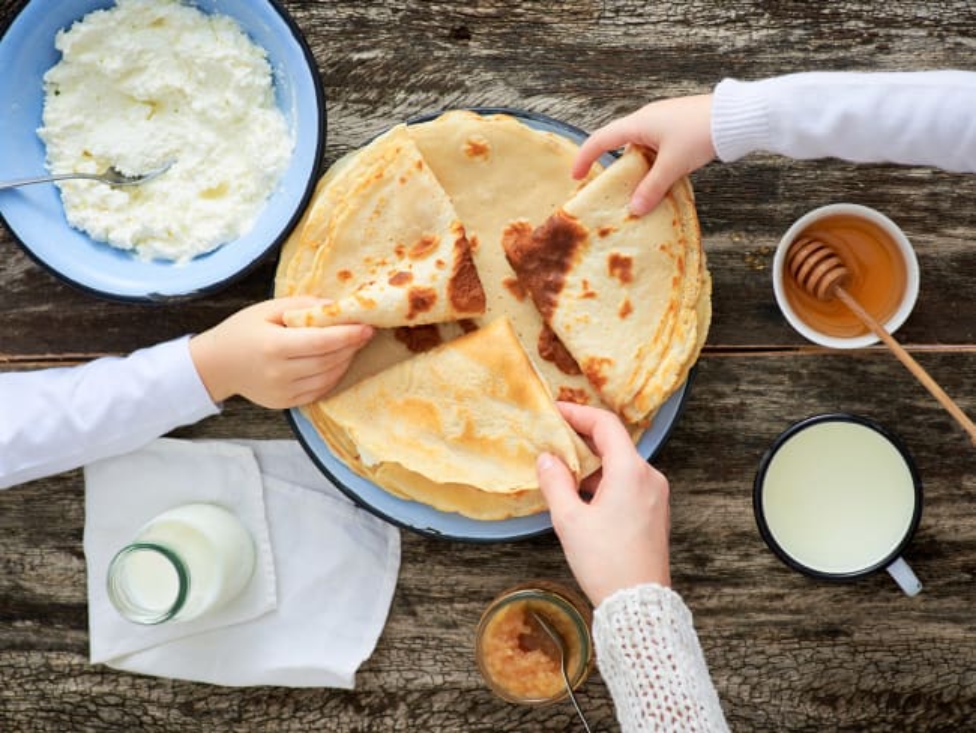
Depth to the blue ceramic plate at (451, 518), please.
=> approximately 78.1 cm
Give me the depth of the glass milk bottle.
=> approximately 78.1 cm
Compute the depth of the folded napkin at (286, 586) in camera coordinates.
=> approximately 83.1 cm
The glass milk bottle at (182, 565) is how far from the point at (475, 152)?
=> approximately 28.2 cm
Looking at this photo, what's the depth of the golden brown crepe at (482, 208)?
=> approximately 77.8 cm
